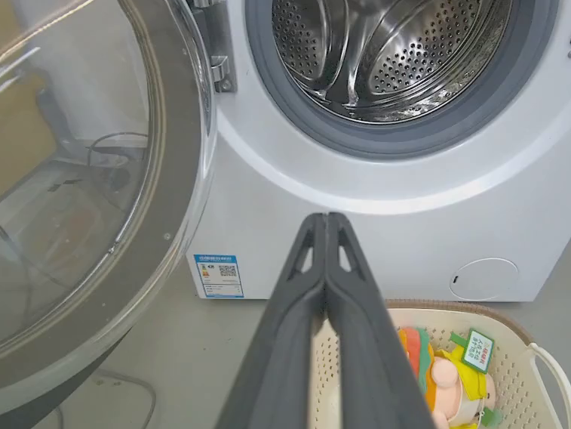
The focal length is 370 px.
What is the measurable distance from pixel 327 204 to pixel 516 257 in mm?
322

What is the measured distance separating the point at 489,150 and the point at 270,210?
1.032 feet

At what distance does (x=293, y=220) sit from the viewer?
0.547m

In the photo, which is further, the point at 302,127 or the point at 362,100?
the point at 362,100

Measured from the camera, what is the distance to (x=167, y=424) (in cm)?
56.2

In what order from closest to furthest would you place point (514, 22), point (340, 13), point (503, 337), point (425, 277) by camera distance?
1. point (514, 22)
2. point (503, 337)
3. point (425, 277)
4. point (340, 13)

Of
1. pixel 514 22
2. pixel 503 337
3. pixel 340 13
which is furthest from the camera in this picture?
pixel 340 13

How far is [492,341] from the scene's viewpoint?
0.480m

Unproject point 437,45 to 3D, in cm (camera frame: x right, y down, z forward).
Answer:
(29.9, -33.7, 69.0)

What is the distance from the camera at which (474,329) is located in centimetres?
49.0

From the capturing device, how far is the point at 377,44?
0.736 metres

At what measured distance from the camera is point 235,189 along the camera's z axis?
523mm

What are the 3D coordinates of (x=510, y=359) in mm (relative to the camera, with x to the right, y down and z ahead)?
(295, 193, 456)

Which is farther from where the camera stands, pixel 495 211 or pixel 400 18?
pixel 400 18

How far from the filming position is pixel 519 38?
0.380 metres

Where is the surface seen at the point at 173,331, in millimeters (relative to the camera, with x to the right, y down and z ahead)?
(-196, 206, 684)

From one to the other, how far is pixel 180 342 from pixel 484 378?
48.6cm

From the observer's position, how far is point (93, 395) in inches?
24.00

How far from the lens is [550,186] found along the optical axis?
46.0 centimetres

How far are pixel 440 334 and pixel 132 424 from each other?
1.514 ft

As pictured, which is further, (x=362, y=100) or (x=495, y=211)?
(x=362, y=100)

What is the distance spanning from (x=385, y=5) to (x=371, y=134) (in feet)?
1.215

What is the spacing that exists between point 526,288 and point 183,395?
590 millimetres
